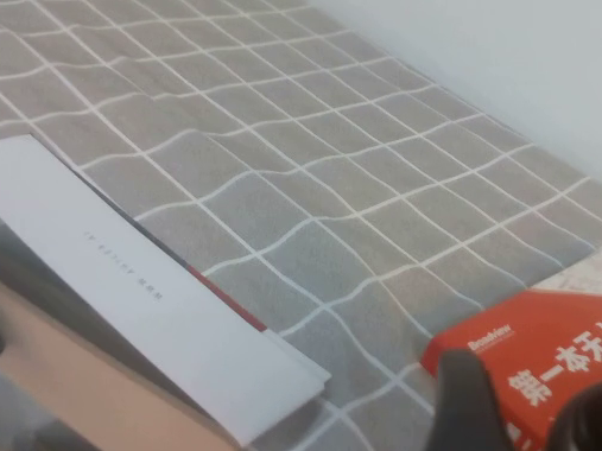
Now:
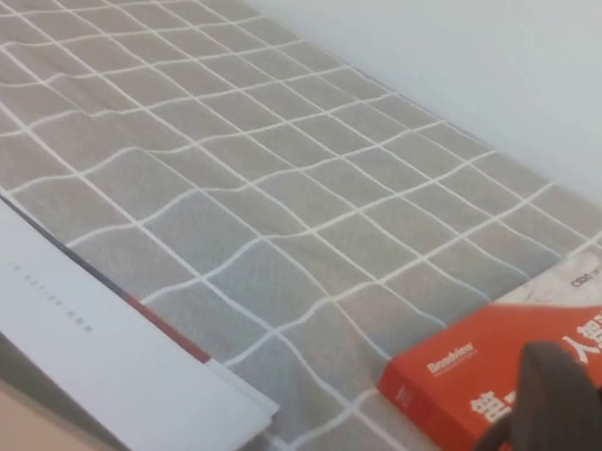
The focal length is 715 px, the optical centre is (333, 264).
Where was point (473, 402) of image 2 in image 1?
[510, 379]
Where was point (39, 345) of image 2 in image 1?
[115, 309]
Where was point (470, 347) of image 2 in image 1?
[508, 328]
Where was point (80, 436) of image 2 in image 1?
[154, 391]
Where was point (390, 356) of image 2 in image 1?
[431, 334]
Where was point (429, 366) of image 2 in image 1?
[469, 344]
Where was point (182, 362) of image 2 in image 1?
[242, 330]
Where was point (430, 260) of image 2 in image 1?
[469, 246]
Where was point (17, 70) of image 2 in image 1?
[82, 52]
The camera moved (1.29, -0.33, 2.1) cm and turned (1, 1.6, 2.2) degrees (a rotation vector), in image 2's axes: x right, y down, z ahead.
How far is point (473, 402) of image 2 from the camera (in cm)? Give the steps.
Match in image 1: (510, 379)
Lens distortion: small
Corrected for the turn = (510, 379) rotated by (-1, -1.6, -2.2) degrees = (494, 385)
Disparity in x = 494 − 473 = 21 px
Pixels from centre = 494 − 333 = 161 px
Depth = (focal length × move right − pixels from centre × move ahead) / disparity = (715 × 1.29 − 161 × 2.1) / 21 = (922.35 − 338.1) / 21 = 584.25 / 21 = 27.8 cm
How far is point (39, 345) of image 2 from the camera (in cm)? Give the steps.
Match in image 1: (115, 309)
Lens distortion: small
Corrected for the turn = (115, 309) rotated by (-1, -1.6, -2.2) degrees = (95, 331)
Disparity in x = 95 − 39 = 56 px
Pixels from centre = 95 − 333 = -238 px
Depth = (focal length × move right − pixels from centre × move ahead) / disparity = (715 × 1.29 − (-238) × 2.1) / 56 = (922.35 − (-499.8)) / 56 = 1422.15 / 56 = 25.4 cm
